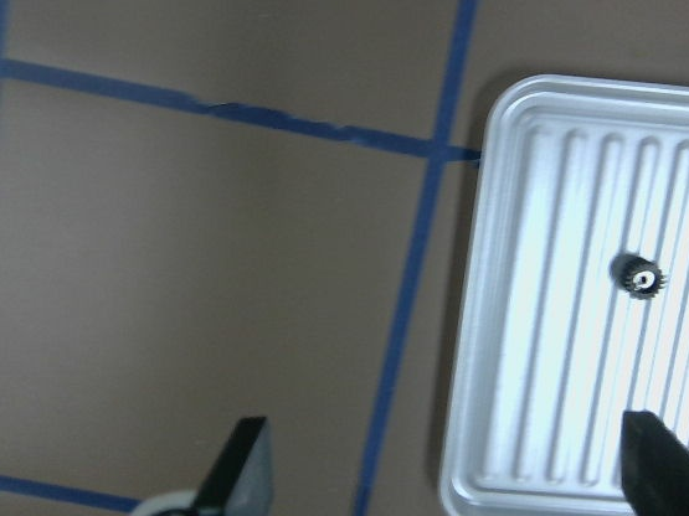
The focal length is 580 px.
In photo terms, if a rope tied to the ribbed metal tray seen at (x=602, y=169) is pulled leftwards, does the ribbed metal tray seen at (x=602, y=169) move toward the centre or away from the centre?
toward the centre
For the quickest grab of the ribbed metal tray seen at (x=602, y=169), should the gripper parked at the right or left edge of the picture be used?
right
